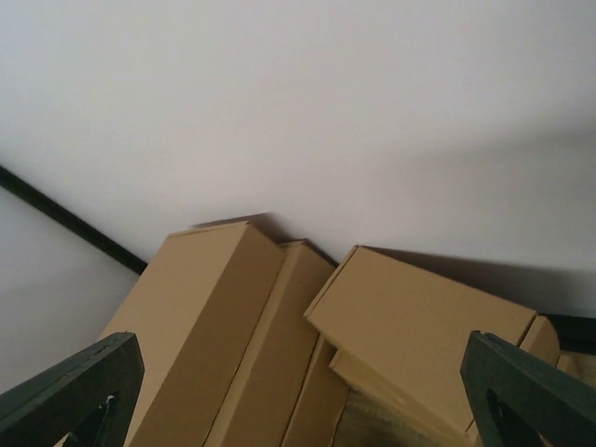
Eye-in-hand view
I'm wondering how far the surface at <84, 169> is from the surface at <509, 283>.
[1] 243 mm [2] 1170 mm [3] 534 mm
3
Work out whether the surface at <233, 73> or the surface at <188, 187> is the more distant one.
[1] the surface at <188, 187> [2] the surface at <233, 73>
1
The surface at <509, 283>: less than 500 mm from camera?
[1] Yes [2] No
1
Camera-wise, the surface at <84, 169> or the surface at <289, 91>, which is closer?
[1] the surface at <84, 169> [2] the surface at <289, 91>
2
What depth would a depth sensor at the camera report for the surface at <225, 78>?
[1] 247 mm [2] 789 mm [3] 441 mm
1
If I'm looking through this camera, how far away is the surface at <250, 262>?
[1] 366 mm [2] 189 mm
1
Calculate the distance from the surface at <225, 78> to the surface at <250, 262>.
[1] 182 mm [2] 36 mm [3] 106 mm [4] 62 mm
1
